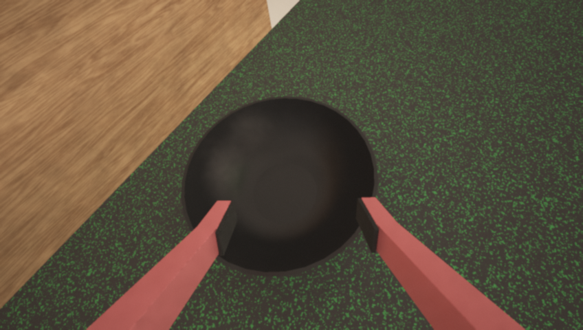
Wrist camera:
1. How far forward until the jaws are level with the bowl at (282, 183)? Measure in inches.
4.9
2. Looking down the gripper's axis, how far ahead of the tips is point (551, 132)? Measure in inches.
5.8
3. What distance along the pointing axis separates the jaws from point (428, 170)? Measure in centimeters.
12.4
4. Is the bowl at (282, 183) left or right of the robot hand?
left
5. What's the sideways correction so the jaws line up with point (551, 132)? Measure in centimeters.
right 30.2
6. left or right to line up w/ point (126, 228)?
left
